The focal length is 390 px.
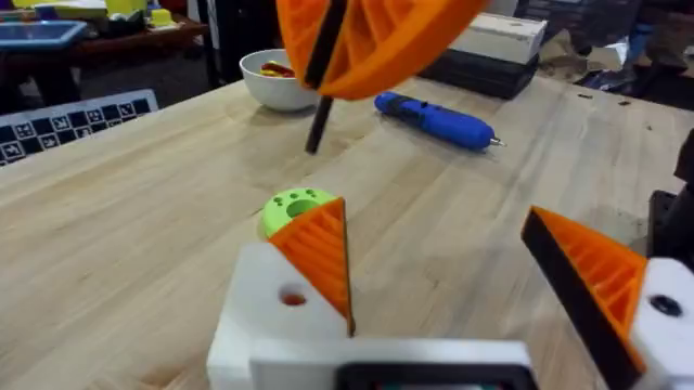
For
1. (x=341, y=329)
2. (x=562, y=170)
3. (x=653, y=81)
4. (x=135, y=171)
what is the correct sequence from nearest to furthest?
(x=341, y=329) → (x=135, y=171) → (x=562, y=170) → (x=653, y=81)

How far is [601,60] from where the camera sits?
1218 millimetres

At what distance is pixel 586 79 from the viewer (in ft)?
3.91

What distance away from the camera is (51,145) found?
1325 millimetres

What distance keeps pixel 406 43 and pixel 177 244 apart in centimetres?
36.3

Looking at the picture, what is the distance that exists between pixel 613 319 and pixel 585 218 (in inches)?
15.00

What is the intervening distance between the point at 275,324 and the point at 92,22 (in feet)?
5.37

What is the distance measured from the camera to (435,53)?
0.11m

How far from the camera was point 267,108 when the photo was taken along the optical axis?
68.1 cm

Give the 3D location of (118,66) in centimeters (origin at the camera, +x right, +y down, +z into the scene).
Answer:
(-191.8, -113.0, 336.3)

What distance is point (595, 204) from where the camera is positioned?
1.636 feet

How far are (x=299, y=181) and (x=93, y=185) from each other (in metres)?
0.25

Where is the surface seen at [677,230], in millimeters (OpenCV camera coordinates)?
(332, 31, 393)

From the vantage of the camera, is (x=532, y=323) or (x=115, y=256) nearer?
(x=532, y=323)

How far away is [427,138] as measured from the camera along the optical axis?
0.62m

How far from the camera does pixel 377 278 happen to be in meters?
0.38

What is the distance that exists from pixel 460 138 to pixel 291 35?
0.49m

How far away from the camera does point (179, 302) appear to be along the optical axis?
0.35 meters

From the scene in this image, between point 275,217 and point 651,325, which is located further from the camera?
point 275,217

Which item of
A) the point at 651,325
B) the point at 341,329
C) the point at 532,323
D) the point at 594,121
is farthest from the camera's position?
the point at 594,121

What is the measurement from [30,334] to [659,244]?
59.2 cm

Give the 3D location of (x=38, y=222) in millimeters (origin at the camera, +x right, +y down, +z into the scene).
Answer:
(-327, 25, 422)
